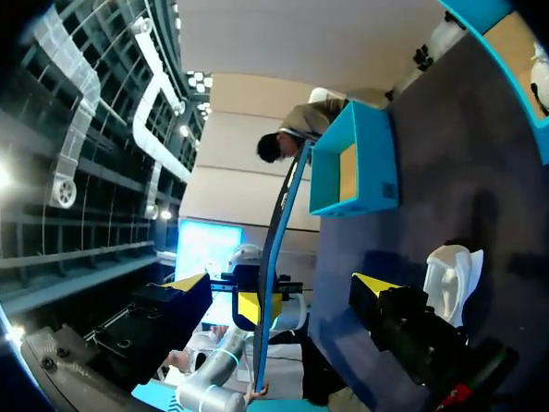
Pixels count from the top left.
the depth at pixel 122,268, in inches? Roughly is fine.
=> I'd say 159 in.
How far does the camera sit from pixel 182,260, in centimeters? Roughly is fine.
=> The depth is 173 cm.
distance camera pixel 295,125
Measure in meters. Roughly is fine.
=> Somewhere near 1.24 m.
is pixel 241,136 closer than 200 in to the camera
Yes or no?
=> yes
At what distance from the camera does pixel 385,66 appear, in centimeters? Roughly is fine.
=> Roughly 107 cm from the viewpoint.
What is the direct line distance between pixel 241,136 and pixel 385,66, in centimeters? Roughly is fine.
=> Looks like 183 cm.
